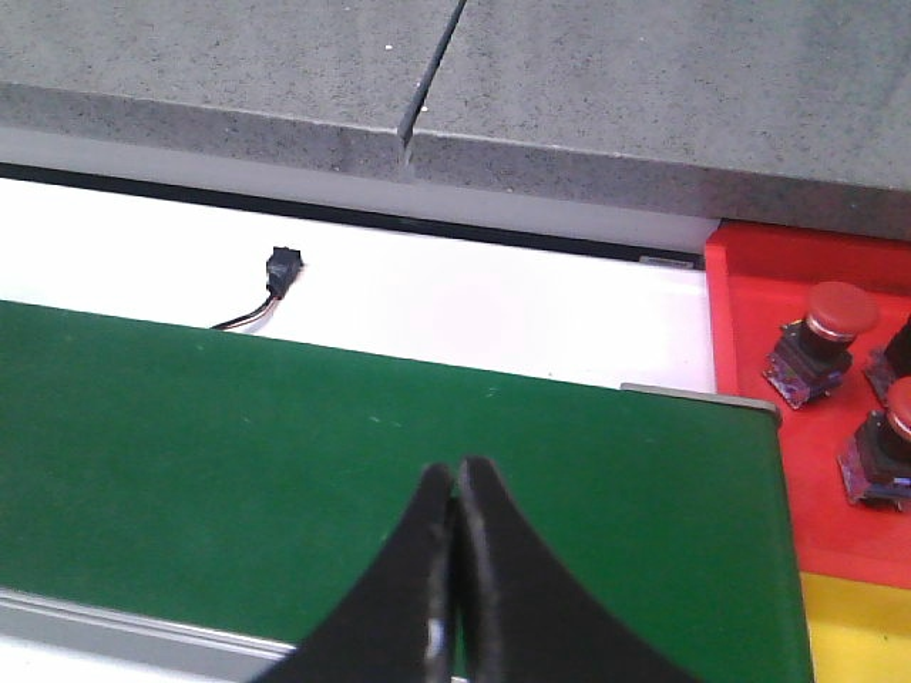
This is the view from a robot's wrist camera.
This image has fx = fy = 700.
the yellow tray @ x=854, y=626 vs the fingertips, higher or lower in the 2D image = lower
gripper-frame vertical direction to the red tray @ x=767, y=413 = down
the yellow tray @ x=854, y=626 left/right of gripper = right
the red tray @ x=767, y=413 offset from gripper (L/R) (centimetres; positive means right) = +15.1
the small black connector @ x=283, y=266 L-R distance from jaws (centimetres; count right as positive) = -12.4
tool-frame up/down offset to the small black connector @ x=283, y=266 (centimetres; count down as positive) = +6.4
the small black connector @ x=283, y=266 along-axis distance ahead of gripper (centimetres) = 37.9
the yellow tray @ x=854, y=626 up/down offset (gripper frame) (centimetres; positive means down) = +18.6
